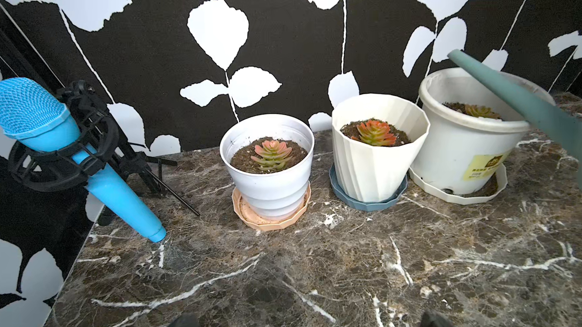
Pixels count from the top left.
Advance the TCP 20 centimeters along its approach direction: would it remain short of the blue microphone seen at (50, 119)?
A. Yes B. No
B
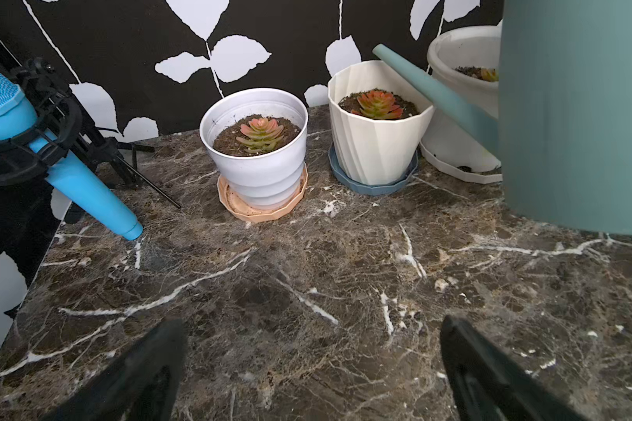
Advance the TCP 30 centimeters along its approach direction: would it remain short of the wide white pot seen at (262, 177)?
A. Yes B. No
B
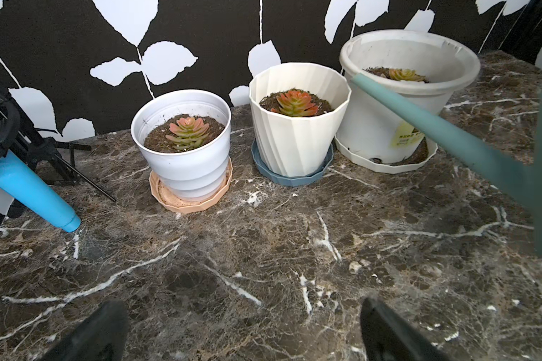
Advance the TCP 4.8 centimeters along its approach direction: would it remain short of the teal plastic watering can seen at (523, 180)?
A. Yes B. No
A
